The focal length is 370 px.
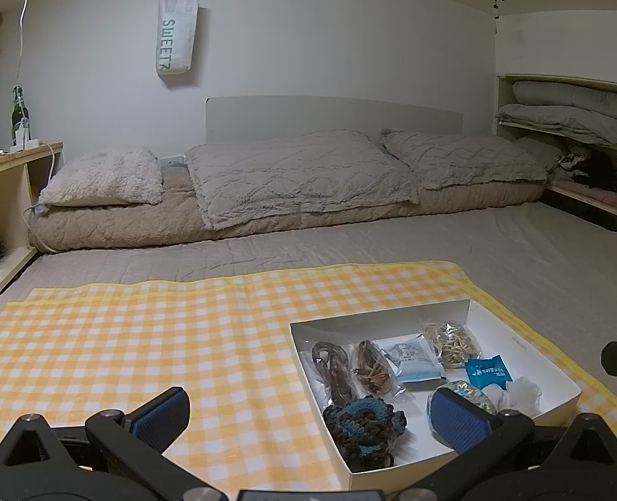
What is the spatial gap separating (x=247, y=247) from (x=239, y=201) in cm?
16.2

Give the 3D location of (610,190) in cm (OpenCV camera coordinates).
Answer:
(126.6, -31.6, 114.5)

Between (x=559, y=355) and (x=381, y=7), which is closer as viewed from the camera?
(x=559, y=355)

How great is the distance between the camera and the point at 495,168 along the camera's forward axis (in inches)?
51.37

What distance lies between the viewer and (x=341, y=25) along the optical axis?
126.5 cm

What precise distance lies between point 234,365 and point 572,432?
46.7 centimetres

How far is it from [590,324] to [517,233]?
0.528 m

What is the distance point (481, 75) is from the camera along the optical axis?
59.98 inches

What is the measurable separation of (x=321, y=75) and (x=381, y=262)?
2.893 feet

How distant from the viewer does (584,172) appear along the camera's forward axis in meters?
1.302

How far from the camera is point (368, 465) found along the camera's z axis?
29.9 cm

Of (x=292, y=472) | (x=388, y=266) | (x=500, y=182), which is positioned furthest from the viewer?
(x=500, y=182)

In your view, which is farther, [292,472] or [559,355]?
[559,355]

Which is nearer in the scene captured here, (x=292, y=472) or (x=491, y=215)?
(x=292, y=472)

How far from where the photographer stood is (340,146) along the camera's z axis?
1255 mm

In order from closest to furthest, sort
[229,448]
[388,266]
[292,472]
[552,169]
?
[292,472] < [229,448] < [388,266] < [552,169]

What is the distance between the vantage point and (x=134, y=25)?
1.030 m

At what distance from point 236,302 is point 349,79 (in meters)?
1.099

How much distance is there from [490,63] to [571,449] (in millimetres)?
1961

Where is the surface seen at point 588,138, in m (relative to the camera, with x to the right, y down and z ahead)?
(1.096, -0.495, 1.089)

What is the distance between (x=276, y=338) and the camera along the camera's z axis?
1.797ft

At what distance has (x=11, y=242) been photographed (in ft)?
2.663

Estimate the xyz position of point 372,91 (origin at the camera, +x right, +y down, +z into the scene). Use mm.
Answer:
(260, -667, 1408)
